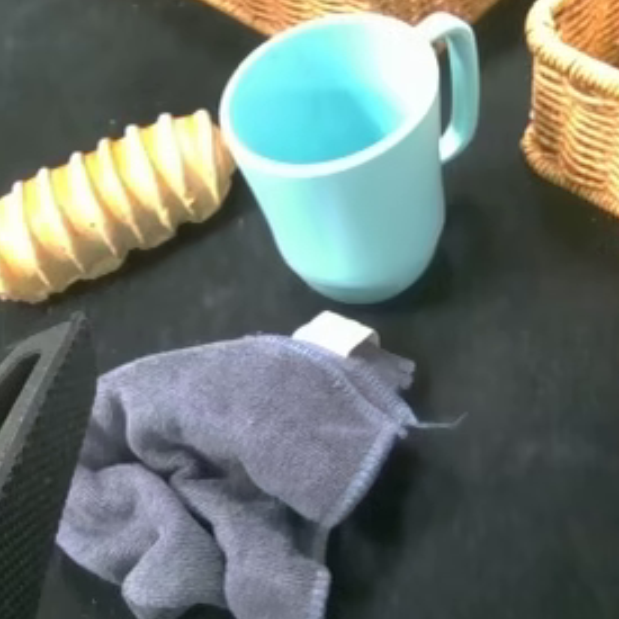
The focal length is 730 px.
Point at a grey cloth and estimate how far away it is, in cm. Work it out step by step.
Location: (244, 431)
Opposite edges: (202, 602), (275, 335)
Apparent size = sqrt((275 - 202)^2 + (602 - 335)^2) = 277 px
Physical size ≈ 9.8 cm
Distance = focal length * physical size / apparent size = 730 * 9.8 / 277 = 25.8 cm
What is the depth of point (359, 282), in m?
0.30
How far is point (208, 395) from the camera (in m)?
0.25
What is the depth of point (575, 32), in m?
0.30
